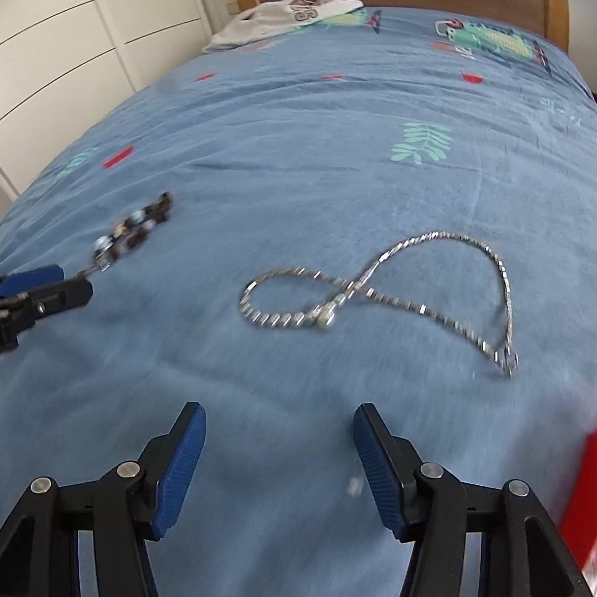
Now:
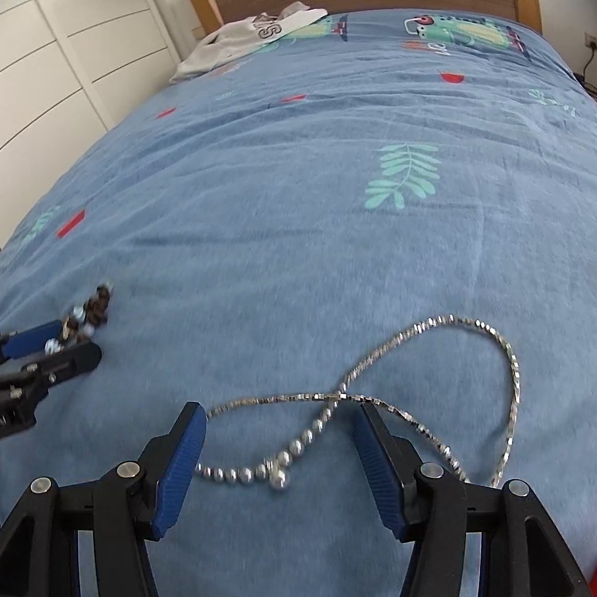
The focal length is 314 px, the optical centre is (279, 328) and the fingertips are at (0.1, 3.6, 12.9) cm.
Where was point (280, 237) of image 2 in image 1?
[326, 170]
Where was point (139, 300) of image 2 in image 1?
[204, 204]
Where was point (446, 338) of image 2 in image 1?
[450, 244]
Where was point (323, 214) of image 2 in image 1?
[359, 159]
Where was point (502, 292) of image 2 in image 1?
[492, 225]
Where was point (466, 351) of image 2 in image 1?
[465, 253]
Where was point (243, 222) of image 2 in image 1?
[295, 159]
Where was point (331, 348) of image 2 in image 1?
[366, 239]
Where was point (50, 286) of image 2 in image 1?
[100, 201]
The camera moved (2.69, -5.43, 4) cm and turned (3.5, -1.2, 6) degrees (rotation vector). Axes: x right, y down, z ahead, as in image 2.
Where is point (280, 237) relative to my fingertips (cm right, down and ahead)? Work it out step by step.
In image 1: (326, 170)
Lens distortion: too large to triangulate
Depth by eye ≈ 17.5 cm
Right of the camera = (x - centre x) × depth / focal length = (280 - 279) × 17.5 / 314 = 0.1 cm
Down from the camera = (y - centre y) × depth / focal length = (237 - 328) × 17.5 / 314 = -5.1 cm
From the fingertips = (right, down, depth) - fingertips = (0.1, -5.1, 17.5) - (0.1, 3.6, 12.9) = (0.0, -8.7, 4.6) cm
Between the fingers? no
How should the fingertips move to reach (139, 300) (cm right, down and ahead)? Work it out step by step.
In image 1: (204, 204)
Lens distortion: too large to triangulate
Depth by eye ≈ 18.0 cm
Right of the camera ≈ -8.6 cm
Down from the camera ≈ -1.7 cm
From the fingertips = (right, down, depth) - fingertips = (-8.6, -1.7, 18.0) - (0.1, 3.6, 12.9) = (-8.7, -5.3, 5.1) cm
Between the fingers? no
